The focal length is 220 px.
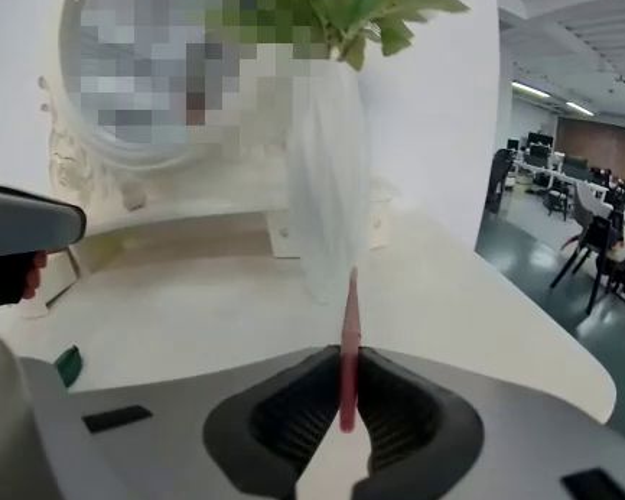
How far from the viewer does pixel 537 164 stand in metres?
2.890

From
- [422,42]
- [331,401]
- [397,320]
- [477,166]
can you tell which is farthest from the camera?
[477,166]

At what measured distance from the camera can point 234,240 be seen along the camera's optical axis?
0.389 metres

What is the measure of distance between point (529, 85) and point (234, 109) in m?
5.466

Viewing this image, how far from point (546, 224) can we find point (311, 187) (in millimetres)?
3645

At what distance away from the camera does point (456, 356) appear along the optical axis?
149 millimetres

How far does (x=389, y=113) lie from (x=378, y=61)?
9.2 cm

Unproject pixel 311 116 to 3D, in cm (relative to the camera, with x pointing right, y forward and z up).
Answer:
(-0.3, 13.5, 9.1)

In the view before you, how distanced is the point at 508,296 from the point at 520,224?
3.099 metres

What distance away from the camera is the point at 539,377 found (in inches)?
4.13

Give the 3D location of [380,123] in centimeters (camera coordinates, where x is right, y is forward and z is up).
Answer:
(11.2, 33.3, 22.2)

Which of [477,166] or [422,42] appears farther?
[477,166]

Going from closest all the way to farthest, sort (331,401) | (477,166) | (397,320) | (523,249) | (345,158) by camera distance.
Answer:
(331,401), (345,158), (397,320), (477,166), (523,249)

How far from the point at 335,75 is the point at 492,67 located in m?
0.483

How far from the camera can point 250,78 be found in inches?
11.03

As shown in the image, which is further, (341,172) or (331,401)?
(341,172)

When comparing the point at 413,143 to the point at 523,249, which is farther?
the point at 523,249

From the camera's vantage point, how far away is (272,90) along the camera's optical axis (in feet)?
0.963

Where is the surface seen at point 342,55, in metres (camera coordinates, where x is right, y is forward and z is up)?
(0.017, 0.126, 0.142)

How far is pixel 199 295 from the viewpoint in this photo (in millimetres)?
266

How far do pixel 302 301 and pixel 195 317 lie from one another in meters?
0.122

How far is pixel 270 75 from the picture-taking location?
0.918 ft

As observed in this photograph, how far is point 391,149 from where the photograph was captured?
14.03 inches
